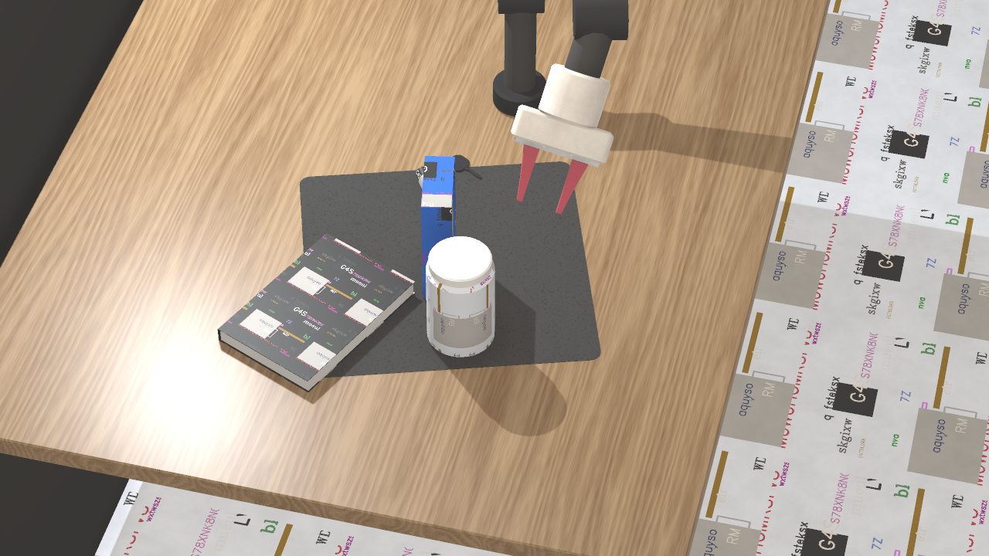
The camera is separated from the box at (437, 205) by 11 ft.
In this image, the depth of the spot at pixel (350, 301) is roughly 11 ft.
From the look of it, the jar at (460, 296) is 11 ft from the camera.
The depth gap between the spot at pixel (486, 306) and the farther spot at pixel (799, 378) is 4 ft.
